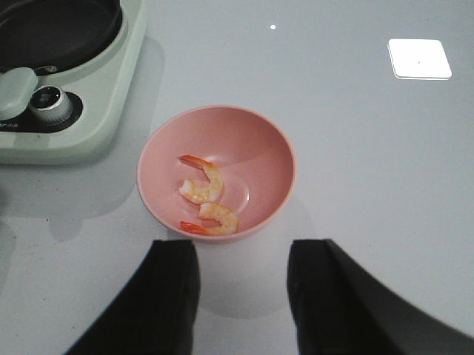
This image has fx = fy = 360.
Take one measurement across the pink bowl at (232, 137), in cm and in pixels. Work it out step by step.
Actual size ≈ 13.3 cm
Opposite edges: (146, 144), (287, 200)
Size in the image = √((287 − 146)² + (200 − 144)²) = 152 px
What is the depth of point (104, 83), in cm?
36.4
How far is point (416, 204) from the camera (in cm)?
35.2
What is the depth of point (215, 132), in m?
0.357
